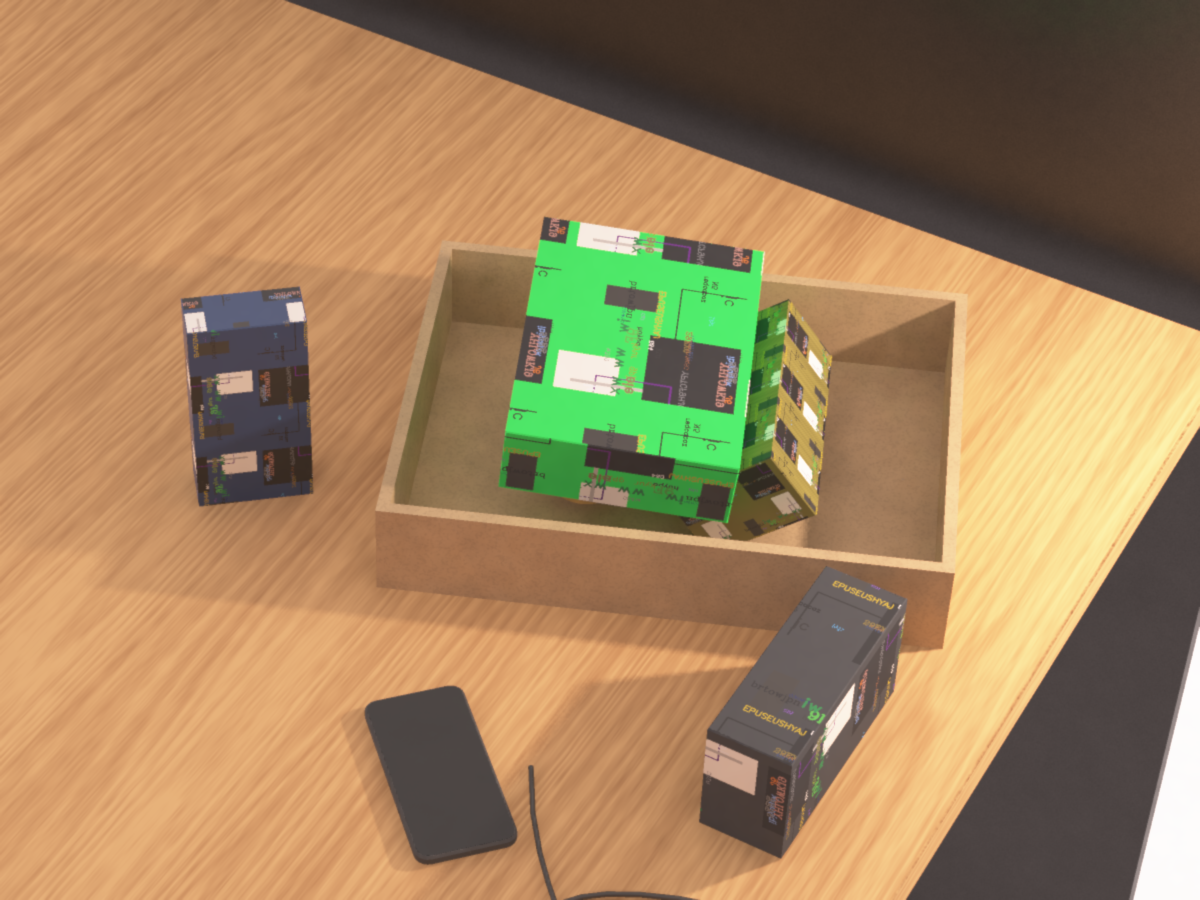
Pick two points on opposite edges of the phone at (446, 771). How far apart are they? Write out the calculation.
Physical span ≈ 7.0 cm
Endpoints: (391, 791), (488, 757)
Span in pixels = √((488 - 391)² + (791 - 757)²) = 103 px
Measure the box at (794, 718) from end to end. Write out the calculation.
Physical span ≈ 19.6 cm
Endpoints: (719, 831), (881, 589)
Span in pixels = √((881 - 719)² + (831 - 589)²) = 291 px
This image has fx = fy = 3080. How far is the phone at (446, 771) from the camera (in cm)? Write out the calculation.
Depth = focal length × physical span / span in pixels = 3080 × 7.0 / 103 = 209.3 cm
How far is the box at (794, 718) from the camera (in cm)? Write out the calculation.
Depth = focal length × physical span / span in pixels = 3080 × 19.6 / 291 = 207.5 cm
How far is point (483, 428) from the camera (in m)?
2.300
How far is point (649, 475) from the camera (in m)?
2.135
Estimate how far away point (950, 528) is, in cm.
213.5
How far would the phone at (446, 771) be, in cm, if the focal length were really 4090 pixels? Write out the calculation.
Depth = focal length × physical span / span in pixels = 4090 × 7.0 / 103 = 278.0 cm
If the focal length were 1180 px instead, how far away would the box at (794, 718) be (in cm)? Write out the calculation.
Depth = focal length × physical span / span in pixels = 1180 × 19.6 / 291 = 79.5 cm
